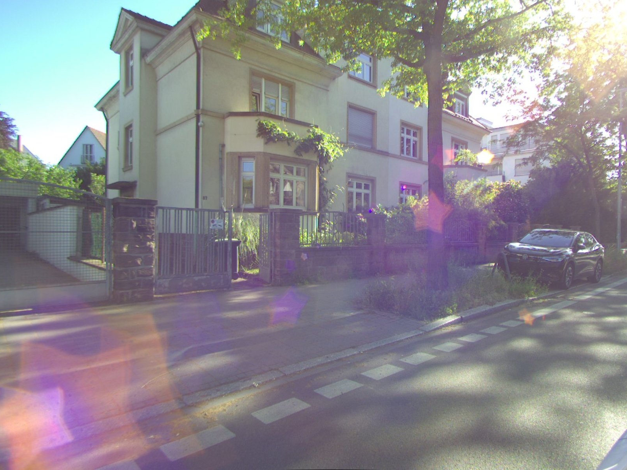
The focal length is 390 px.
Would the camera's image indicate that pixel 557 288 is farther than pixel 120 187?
No

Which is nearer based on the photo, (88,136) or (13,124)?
(13,124)

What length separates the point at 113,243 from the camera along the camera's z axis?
281 inches

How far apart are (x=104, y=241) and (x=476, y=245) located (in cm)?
1309

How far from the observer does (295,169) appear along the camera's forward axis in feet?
47.7

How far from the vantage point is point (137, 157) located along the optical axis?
1622 cm

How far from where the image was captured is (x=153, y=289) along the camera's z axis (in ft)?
24.2

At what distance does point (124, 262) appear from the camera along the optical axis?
7.08 metres

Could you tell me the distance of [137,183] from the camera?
1621cm

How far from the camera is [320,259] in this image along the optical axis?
33.1 feet

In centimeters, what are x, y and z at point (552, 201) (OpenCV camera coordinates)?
(1618, -218, 2556)

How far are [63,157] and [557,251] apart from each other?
61.2 meters

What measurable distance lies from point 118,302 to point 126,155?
12.6 metres

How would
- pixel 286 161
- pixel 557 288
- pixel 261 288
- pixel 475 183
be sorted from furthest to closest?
pixel 475 183
pixel 286 161
pixel 557 288
pixel 261 288

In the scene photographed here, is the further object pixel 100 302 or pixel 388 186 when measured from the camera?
pixel 388 186

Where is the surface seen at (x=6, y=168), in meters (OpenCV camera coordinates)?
(-19.88, -4.19, 26.25)

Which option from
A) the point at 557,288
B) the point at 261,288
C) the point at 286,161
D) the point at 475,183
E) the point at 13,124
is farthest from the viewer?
the point at 13,124

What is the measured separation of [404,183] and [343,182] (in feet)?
15.6

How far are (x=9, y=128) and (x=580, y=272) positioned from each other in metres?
49.8

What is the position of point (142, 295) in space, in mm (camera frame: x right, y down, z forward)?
(-3108, 1063, 7244)

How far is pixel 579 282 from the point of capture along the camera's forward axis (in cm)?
1138

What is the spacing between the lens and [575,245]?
1073 cm

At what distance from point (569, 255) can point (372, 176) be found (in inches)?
402
